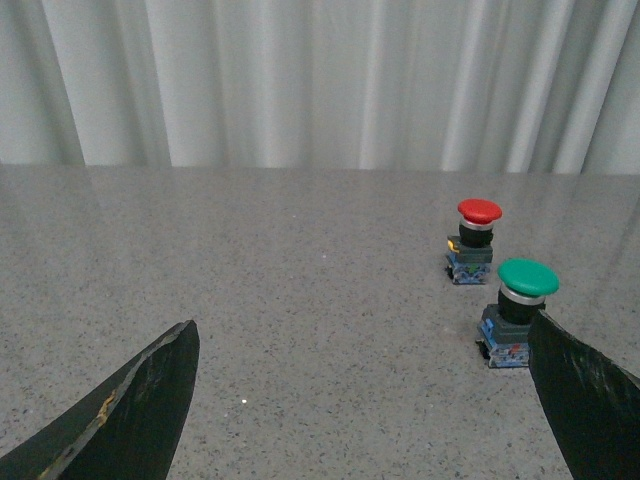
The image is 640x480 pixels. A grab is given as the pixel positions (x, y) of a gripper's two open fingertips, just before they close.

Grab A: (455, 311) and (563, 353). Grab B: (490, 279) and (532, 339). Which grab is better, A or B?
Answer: B

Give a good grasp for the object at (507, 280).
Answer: [[470, 290], [571, 327]]

